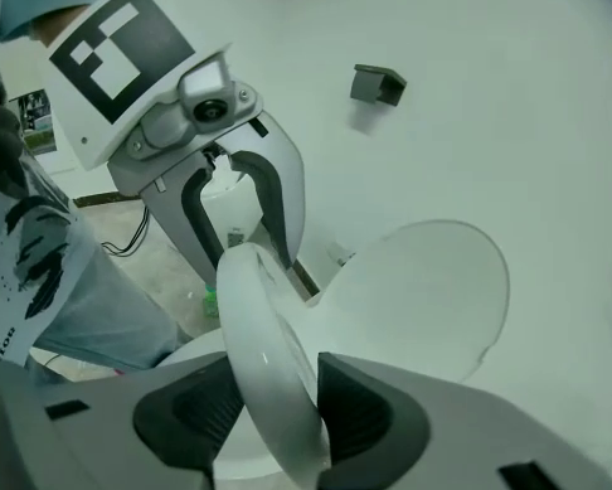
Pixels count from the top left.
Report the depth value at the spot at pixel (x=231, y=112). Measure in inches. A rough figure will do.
That's 3in.
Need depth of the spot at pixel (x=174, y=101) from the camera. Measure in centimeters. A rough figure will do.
The spot at pixel (x=174, y=101) sits about 7cm away.
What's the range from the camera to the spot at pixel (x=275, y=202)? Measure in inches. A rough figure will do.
The camera is 5in from the spot at pixel (x=275, y=202).
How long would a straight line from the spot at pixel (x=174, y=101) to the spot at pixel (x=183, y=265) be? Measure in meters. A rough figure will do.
It's about 1.09m.
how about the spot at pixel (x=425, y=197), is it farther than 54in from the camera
Nope.
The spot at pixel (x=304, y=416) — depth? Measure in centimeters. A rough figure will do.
7cm from the camera.
